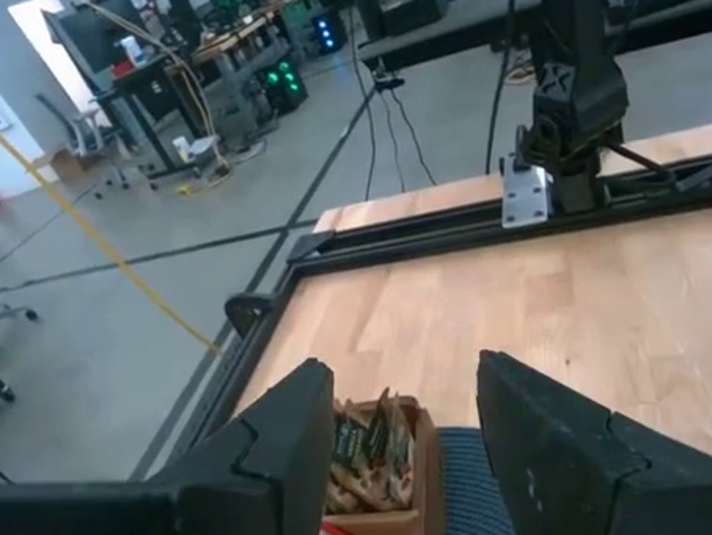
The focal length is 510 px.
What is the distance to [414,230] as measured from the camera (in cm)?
66.6

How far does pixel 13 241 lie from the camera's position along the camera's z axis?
4728mm

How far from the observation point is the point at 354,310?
59.4 centimetres

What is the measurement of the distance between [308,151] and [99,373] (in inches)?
83.52

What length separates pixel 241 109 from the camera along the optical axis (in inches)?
176.46

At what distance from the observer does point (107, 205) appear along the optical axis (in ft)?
15.44

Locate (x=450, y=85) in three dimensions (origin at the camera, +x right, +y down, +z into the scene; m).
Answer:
(0.680, -1.310, 3.697)

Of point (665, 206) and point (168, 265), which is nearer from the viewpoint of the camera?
point (665, 206)

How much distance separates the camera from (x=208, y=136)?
14.411 feet

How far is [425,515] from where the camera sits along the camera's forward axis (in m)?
0.33

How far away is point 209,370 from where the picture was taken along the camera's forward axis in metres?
2.08

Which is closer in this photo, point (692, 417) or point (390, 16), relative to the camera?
point (692, 417)

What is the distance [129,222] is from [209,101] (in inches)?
50.30

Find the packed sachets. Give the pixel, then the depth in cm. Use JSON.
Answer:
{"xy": [373, 446], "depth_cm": 34.4}

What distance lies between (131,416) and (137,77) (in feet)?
9.65

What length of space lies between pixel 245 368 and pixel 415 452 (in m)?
0.27

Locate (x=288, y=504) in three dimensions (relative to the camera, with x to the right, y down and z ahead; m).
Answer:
(-0.009, 0.031, 0.065)

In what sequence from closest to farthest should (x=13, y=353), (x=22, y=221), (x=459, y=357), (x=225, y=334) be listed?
(x=459, y=357) < (x=225, y=334) < (x=13, y=353) < (x=22, y=221)
